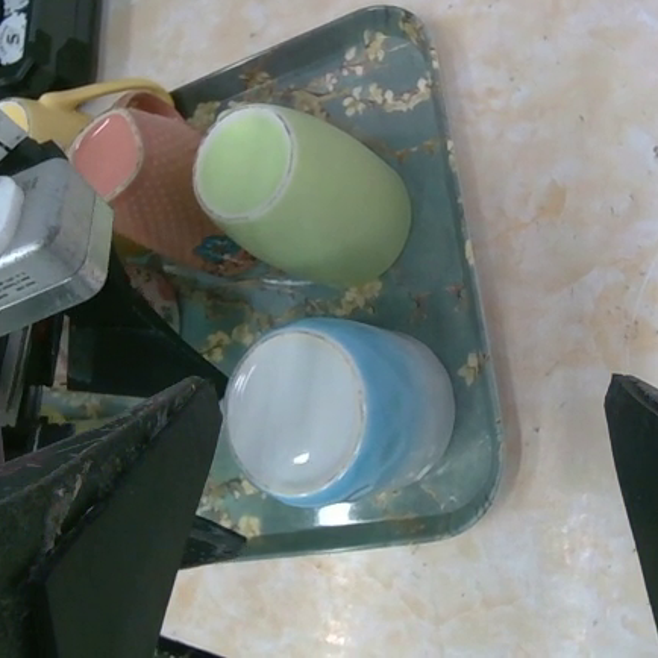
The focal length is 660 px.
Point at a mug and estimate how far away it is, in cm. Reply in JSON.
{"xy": [340, 393], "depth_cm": 27.5}
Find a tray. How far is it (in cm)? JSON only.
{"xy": [354, 73], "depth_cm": 40.8}
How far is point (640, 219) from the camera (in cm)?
33.1
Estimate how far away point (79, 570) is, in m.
0.089
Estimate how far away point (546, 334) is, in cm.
34.0
